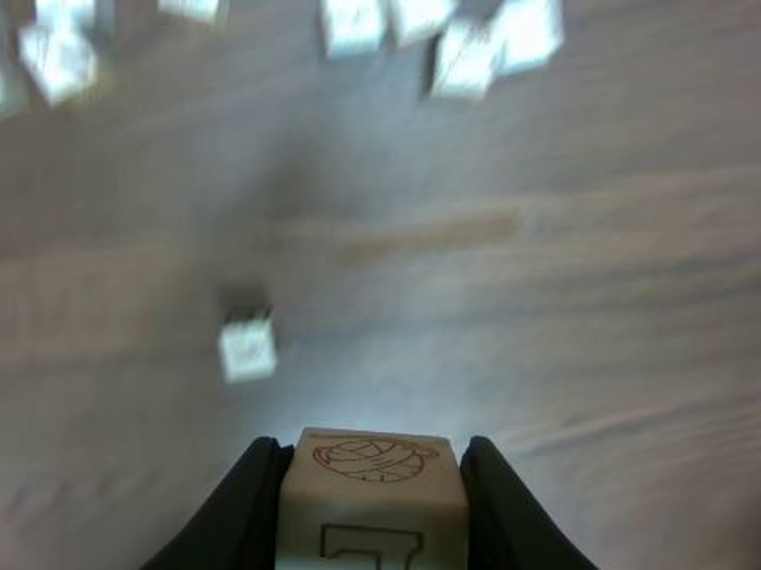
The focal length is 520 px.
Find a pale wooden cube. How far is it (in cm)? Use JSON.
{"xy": [373, 493], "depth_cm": 7.6}
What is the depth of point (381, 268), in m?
0.330
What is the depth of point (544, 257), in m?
0.334
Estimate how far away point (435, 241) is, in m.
0.327
